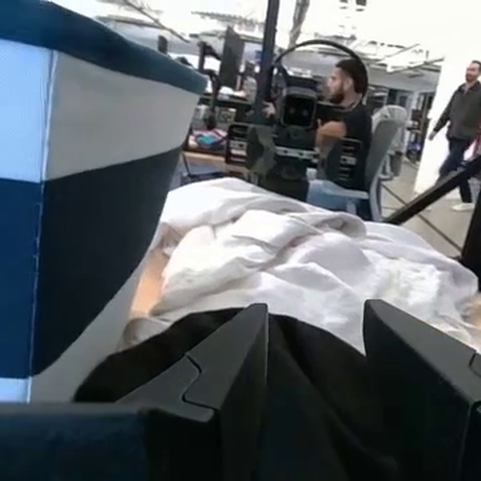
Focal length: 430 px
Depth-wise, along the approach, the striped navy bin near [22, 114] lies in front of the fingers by twenty-one millimetres.
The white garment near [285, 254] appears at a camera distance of five hundred fifty-nine millimetres.
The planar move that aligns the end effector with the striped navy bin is seventy-eight millimetres to the left and forty-nine millimetres up.
